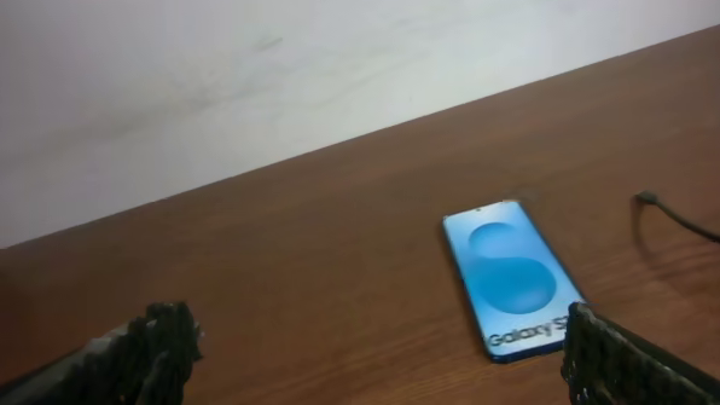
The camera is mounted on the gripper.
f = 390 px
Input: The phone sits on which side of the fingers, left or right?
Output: right
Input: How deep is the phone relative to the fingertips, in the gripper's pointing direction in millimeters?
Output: 156 mm ahead.
